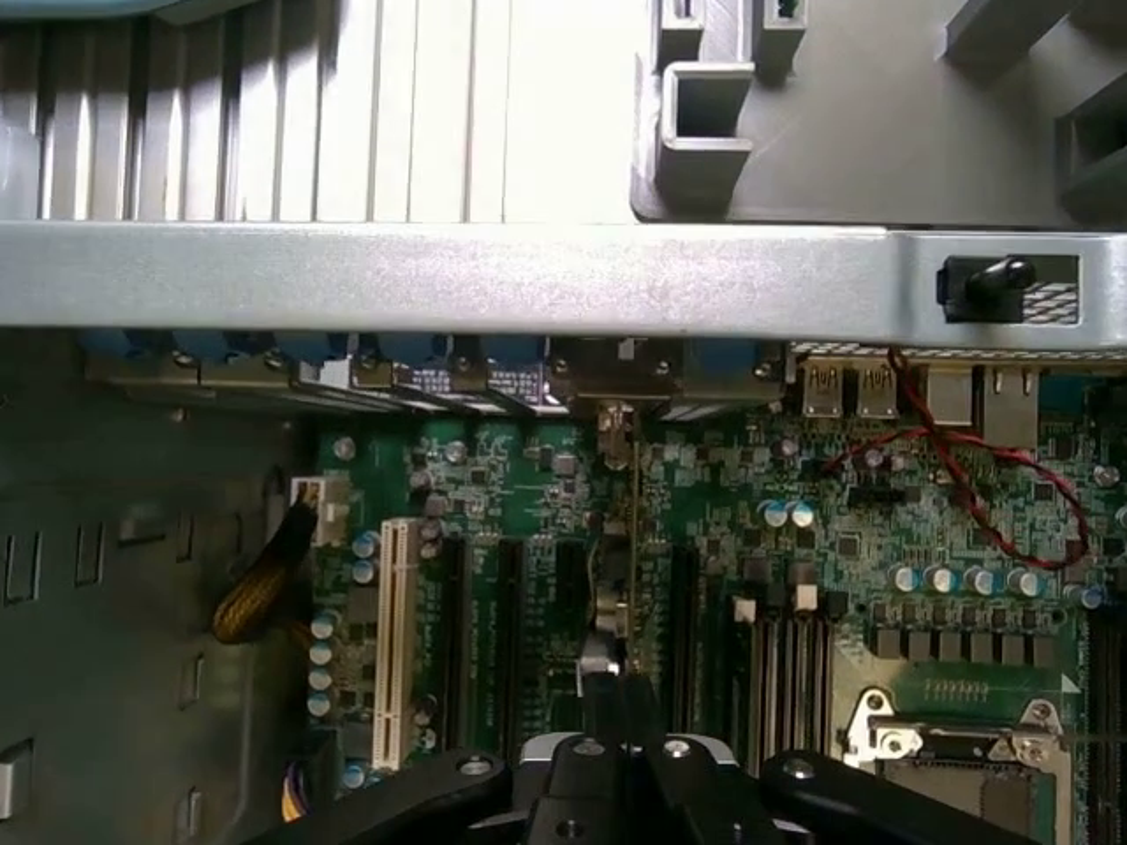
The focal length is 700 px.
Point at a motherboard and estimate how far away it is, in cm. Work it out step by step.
Pixel: (800, 606)
Opposite edges: (312, 623), (1104, 623)
Apparent size = 1104 - 312 = 792 px
Real size ≈ 27.7 cm
Depth = focal length * real size / apparent size = 700 * 27.7 / 792 = 24.5 cm
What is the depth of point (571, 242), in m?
0.10
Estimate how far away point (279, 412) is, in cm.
23.7
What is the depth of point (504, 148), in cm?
27.6
